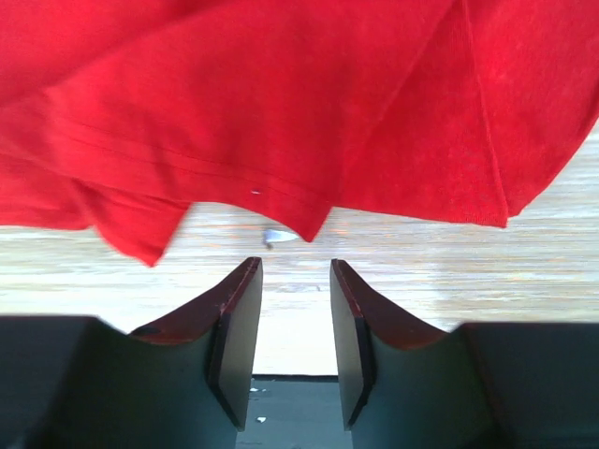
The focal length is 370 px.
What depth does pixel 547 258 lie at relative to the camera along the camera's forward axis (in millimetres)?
168

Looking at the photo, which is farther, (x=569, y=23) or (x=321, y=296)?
(x=321, y=296)

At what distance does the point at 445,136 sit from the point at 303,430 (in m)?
0.20

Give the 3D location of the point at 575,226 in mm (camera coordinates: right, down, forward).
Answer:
(121, 1, 159)

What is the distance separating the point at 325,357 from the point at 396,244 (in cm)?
8.2

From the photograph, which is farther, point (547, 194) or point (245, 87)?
point (547, 194)

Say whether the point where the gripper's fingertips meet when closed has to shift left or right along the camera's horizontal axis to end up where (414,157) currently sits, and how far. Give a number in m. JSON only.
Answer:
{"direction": "right", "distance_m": 0.047}

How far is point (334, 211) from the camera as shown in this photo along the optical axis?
166 mm

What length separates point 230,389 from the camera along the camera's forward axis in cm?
8.9

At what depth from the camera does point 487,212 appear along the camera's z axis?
0.14 meters

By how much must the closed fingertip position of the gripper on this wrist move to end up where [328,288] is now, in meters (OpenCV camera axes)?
(0.017, 0.015, 0.037)

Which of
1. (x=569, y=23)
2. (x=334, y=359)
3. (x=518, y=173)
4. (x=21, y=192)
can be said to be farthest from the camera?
(x=334, y=359)

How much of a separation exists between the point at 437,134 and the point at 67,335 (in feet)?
0.45

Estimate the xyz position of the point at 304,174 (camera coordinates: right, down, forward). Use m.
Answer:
(0.001, -0.020, 0.149)

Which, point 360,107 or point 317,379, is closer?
point 360,107

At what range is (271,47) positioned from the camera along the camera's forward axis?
0.13 meters

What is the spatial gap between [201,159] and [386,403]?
11.3 cm

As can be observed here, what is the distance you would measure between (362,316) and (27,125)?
0.495 ft

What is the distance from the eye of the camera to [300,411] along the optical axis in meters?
0.23

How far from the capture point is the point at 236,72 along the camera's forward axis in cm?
13.0

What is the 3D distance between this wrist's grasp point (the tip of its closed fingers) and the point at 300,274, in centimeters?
3.5

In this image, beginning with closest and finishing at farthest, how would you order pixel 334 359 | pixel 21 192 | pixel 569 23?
pixel 569 23, pixel 21 192, pixel 334 359

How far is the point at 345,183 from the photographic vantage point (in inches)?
5.98

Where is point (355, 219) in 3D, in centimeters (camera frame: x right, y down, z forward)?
(2.5, -0.2, 16.7)

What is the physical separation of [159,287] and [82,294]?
47 millimetres

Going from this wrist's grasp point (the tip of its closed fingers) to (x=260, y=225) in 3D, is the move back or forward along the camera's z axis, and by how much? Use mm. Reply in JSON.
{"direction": "forward", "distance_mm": 23}

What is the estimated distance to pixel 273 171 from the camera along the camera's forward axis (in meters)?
0.15
